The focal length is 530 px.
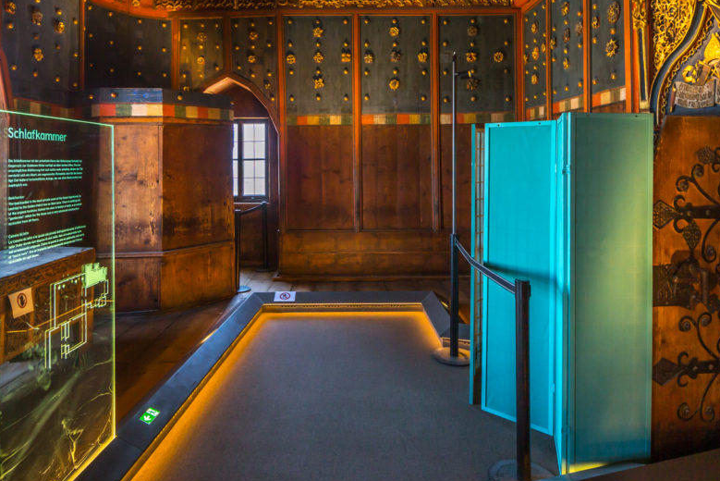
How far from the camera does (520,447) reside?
221 centimetres

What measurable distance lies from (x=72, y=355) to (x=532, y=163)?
84.0 inches

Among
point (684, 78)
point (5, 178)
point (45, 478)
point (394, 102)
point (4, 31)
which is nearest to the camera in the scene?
point (5, 178)

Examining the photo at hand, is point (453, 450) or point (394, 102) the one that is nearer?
point (453, 450)

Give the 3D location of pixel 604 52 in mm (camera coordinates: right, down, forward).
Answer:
(2586, -1984, 5788)

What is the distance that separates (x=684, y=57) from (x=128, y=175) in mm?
5226

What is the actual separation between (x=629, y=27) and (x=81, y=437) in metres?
5.67

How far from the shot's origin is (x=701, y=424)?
2434 millimetres

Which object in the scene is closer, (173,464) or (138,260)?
(173,464)

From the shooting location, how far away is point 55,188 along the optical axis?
1.78 m

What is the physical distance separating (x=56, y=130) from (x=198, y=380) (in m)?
1.93

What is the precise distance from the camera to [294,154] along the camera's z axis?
7.90m

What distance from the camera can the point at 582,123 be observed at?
220cm

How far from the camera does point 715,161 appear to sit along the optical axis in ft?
8.14

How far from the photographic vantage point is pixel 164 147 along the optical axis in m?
5.66

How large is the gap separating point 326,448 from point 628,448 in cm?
136

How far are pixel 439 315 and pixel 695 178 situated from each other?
2829 millimetres

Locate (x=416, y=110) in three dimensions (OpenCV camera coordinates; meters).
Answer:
(0.82, -1.89, 7.91)

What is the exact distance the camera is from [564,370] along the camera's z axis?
2.22m

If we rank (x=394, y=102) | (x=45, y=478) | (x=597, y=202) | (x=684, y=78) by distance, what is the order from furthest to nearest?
1. (x=394, y=102)
2. (x=684, y=78)
3. (x=597, y=202)
4. (x=45, y=478)

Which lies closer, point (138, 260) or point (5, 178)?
point (5, 178)

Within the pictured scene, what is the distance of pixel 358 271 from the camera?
788 cm

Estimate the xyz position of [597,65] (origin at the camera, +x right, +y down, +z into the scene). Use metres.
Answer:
(2.58, -1.89, 5.92)
